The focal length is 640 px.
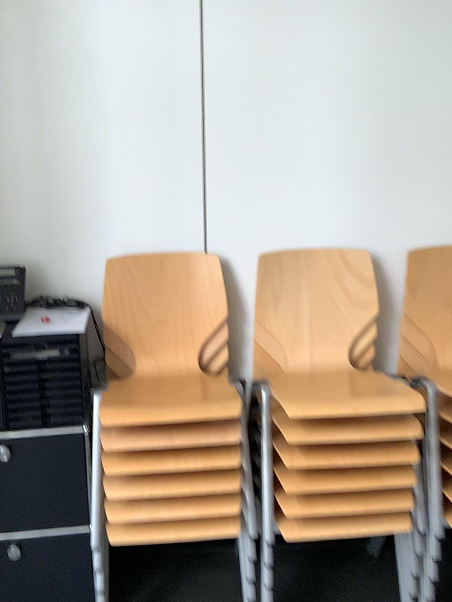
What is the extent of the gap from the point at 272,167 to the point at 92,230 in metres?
0.66

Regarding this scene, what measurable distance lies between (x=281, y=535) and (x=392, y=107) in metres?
1.46

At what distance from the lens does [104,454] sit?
6.05 feet

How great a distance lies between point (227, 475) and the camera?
189cm

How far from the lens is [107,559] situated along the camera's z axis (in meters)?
2.43

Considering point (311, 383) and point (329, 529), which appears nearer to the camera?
point (329, 529)

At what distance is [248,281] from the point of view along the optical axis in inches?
89.4

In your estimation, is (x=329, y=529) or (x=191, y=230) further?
(x=191, y=230)

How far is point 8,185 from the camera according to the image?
85.3 inches

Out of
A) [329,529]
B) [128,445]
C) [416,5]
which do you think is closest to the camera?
[128,445]

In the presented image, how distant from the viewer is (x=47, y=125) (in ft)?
6.98

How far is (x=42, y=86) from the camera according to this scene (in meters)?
2.10

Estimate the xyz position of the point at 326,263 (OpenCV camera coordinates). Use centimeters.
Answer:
(35, -13, 224)

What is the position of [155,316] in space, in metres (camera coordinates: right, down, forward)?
(-0.24, 0.06, 2.20)

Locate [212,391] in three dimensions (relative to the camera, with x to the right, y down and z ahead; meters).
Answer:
(-0.04, 0.30, 2.07)

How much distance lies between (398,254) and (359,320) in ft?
0.94

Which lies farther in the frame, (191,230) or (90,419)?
(191,230)

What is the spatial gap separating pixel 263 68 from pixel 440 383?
3.89 ft

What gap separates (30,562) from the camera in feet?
6.74

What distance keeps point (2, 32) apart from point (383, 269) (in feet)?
4.99

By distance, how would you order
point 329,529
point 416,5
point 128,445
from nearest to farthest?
1. point 128,445
2. point 329,529
3. point 416,5

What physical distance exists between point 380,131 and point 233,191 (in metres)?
0.54

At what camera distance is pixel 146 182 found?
2.20 meters
